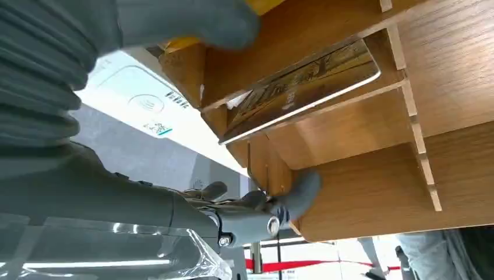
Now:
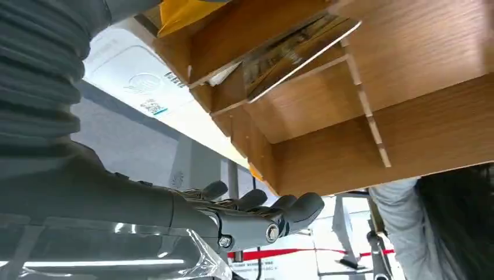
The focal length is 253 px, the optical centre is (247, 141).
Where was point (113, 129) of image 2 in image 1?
[136, 135]
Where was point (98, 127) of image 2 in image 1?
[122, 134]
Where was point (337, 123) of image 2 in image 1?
[371, 150]
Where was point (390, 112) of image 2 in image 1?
[441, 139]
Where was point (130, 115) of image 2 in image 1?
hidden
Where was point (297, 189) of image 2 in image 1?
[322, 230]
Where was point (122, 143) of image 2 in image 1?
[144, 149]
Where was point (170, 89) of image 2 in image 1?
[177, 109]
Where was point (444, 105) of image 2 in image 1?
out of view
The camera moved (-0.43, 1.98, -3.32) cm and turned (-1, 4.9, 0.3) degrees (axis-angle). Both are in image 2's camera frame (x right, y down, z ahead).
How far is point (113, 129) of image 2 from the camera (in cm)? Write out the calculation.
Same point in image 1: (136, 135)
Lens distortion: small
Without the rotation = (136, 135) rotated by (1, -4.9, -0.3) degrees = (109, 131)
Shift in x = 109 - 113 = -4 px, too small to triangulate
Estimated depth ~ 167.6 cm
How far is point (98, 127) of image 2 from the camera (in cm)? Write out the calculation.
Same point in image 1: (122, 134)
Lens distortion: small
Without the rotation = (122, 134) rotated by (1, -4.9, -0.3) degrees = (94, 130)
Shift in x = 94 - 98 = -4 px, too small to triangulate
Estimated depth ~ 164.5 cm
